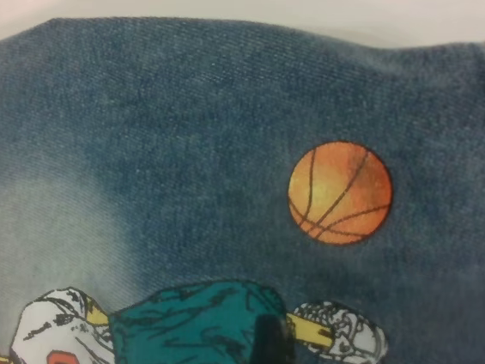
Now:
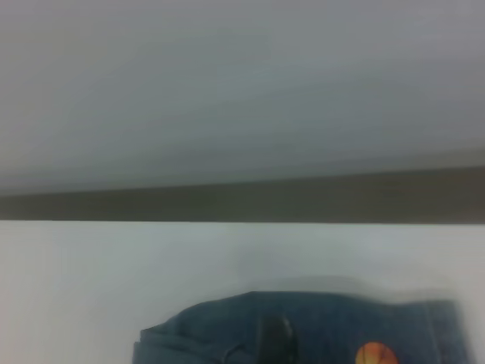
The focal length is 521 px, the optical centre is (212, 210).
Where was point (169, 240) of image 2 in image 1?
out of view
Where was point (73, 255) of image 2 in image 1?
out of view
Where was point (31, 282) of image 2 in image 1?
out of view
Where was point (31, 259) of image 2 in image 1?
out of view
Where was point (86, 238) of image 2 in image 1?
out of view
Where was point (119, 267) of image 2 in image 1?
out of view
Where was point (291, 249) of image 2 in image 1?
out of view
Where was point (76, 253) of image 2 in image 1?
out of view
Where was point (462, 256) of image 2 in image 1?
out of view
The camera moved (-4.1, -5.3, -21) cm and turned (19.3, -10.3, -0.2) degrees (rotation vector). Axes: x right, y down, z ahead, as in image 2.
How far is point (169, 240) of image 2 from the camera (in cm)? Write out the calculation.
Match in image 1: out of view, so can't triangulate
Depth by eye: about 51.2 cm
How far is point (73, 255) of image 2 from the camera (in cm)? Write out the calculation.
Match in image 1: out of view, so can't triangulate
Depth by eye: about 57.8 cm
